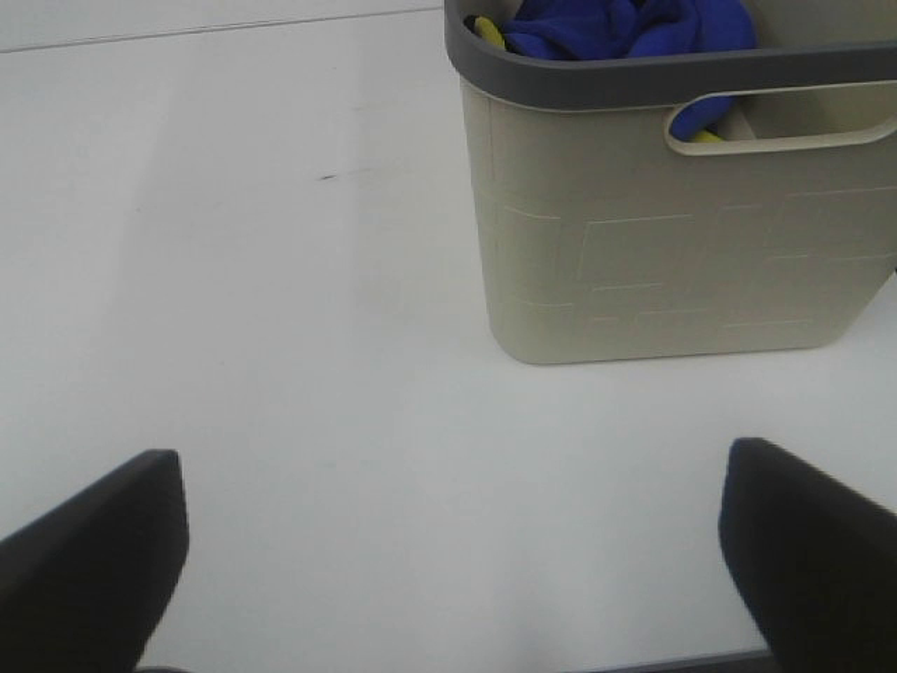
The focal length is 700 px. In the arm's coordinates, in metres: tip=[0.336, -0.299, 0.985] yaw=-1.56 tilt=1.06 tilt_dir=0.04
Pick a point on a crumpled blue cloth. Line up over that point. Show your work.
Crumpled blue cloth: at (631, 27)
Spot straight below the gripper: below the image
Offset right in the image ≈ 0.123 m
Offset up in the image ≈ 0.398 m
Image right, in the arm's axes = (cos(yaw), sin(yaw)) = (cos(-1.56), sin(-1.56)) = (0.011, -1.000)
Image up, in the arm's axes = (-sin(yaw), cos(yaw)) = (1.000, 0.011)
Move = offset right · image right + offset up · image up = 0.123 · (0.011, -1.000) + 0.398 · (1.000, 0.011) = (0.399, -0.119) m
New position = tip + move = (0.336, -0.299) + (0.399, -0.119) = (0.735, -0.418) m
Length of the move = √(0.399² + (-0.119)²) = 0.416 m
Already lined up (within 0.02 m)? 0.416 ≥ 0.02, so no
